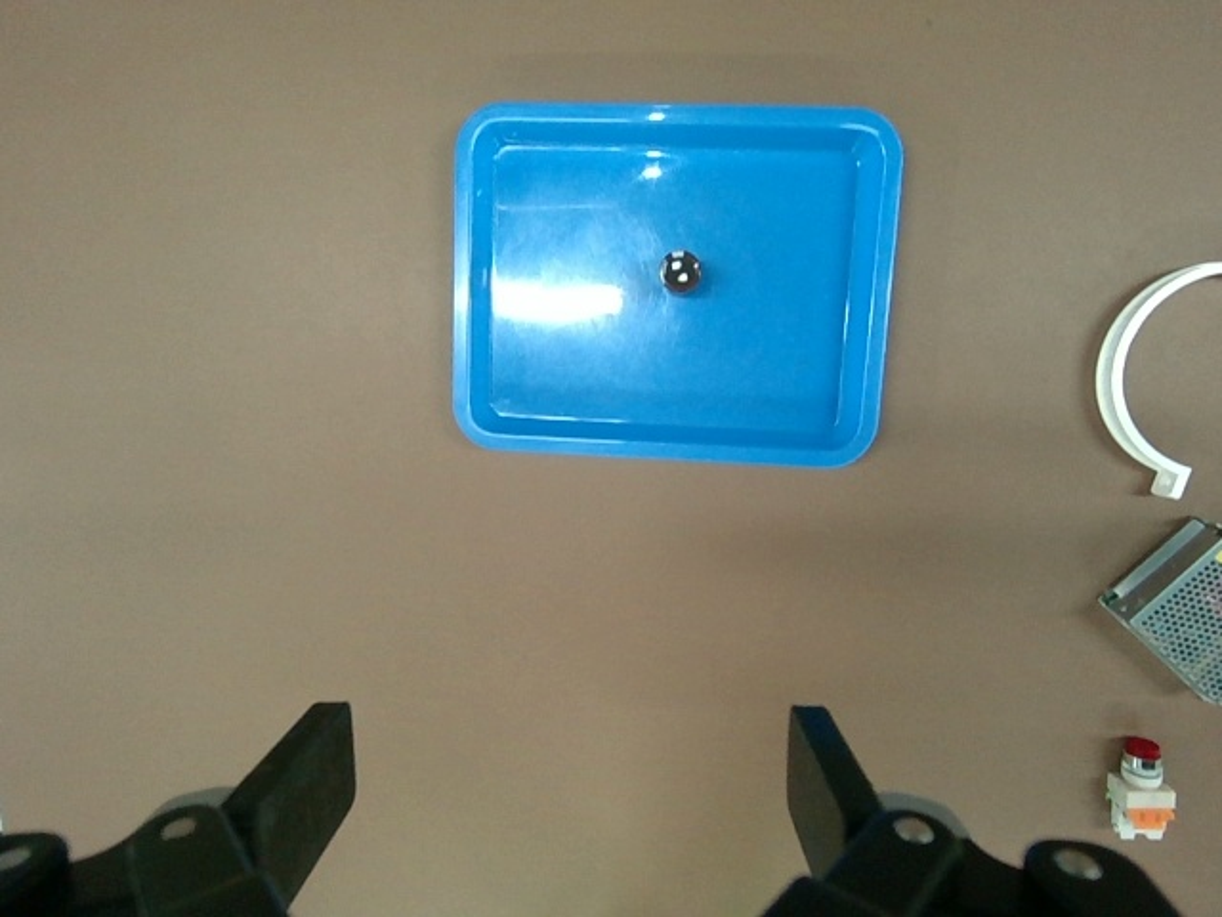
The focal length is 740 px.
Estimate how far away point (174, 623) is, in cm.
67.5
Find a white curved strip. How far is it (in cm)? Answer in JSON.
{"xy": [1110, 373], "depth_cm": 55.8}
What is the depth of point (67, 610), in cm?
68.2
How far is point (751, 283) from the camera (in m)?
0.585
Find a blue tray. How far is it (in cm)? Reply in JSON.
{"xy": [749, 363], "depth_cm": 59.5}
